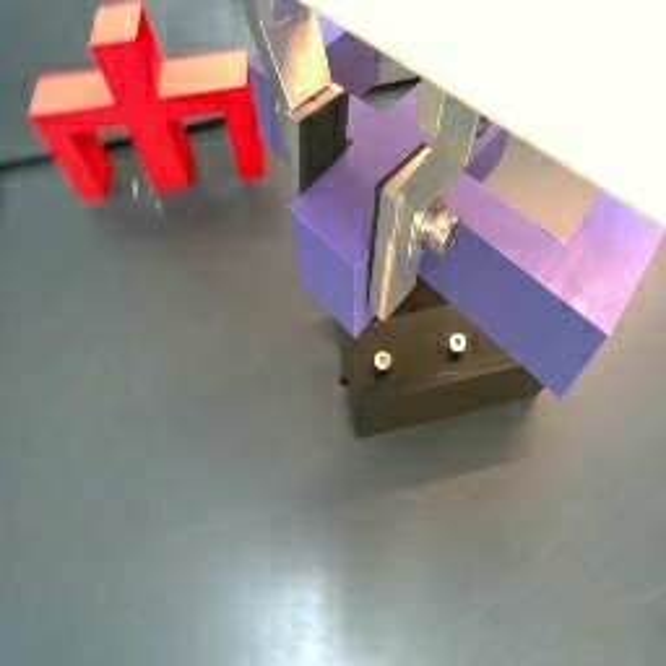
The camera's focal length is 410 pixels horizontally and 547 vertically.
What's the spatial distance between the spot at pixel column 571, row 492 and the spot at pixel column 362, row 115 in millimetres? Just the number.
206

From where the camera is, is the spot at pixel column 329, row 253 the more distant one compared to the spot at pixel column 555, row 128? (yes/no)
yes

From where the camera is, is the spot at pixel column 240, row 173 the more distant one compared to the spot at pixel column 362, row 115? (yes/no)
yes

How far is the spot at pixel column 417, row 381 away from the spot at pixel column 329, row 253 in millimetres? Just the number.
103

Give the depth of the spot at pixel column 571, row 492 relative to the camera. [millimetres] Just the number.
242

